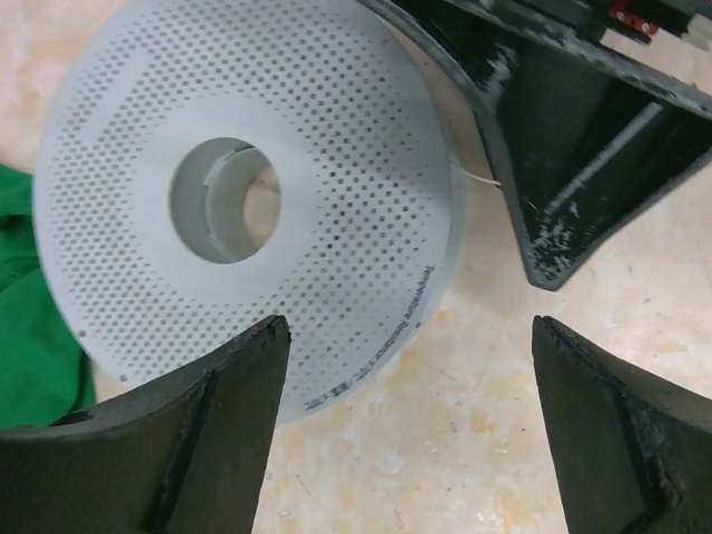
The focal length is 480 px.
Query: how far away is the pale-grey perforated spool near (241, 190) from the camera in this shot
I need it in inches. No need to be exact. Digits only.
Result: 11
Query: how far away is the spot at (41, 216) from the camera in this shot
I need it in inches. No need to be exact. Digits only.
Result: 10
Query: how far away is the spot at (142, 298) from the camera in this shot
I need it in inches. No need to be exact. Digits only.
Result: 9
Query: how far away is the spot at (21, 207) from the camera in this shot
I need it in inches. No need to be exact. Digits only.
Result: 11
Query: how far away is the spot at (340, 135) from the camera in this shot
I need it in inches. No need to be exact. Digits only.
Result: 8
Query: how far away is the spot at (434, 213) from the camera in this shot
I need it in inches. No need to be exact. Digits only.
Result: 7
